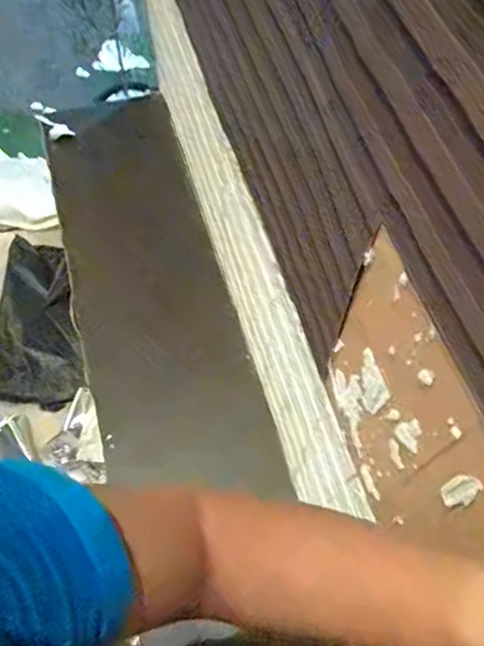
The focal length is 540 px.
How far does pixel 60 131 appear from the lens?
151.2 centimetres

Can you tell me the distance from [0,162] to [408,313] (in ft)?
7.13

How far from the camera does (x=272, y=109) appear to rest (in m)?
0.64

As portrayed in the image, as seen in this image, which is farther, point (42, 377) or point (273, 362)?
point (42, 377)

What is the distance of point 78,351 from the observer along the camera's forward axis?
1.62 m

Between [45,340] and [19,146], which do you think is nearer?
[45,340]

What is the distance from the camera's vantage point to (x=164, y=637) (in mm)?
920

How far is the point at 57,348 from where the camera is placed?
163.3 cm

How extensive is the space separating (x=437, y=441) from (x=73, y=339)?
4.622ft

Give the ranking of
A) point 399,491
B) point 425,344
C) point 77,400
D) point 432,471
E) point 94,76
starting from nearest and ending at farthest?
1. point 425,344
2. point 432,471
3. point 399,491
4. point 77,400
5. point 94,76

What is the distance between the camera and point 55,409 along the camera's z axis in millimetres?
1562

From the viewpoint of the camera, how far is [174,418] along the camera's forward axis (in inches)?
71.31

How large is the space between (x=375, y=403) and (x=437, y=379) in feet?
0.41

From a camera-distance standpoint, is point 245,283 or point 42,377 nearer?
point 245,283

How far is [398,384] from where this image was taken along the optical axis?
1.401 feet

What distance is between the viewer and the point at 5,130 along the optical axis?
2.34 metres

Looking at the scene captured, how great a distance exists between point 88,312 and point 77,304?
55 millimetres

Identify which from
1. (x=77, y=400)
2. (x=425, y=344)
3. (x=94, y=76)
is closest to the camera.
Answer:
(x=425, y=344)

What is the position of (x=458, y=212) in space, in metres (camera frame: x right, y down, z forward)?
(0.124, -0.063, 0.307)

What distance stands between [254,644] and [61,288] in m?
1.15

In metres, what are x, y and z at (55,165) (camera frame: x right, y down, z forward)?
(-0.525, -0.441, 1.553)

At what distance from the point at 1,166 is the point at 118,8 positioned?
788 mm

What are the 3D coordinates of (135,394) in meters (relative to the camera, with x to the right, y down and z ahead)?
(-0.347, 0.236, 1.778)
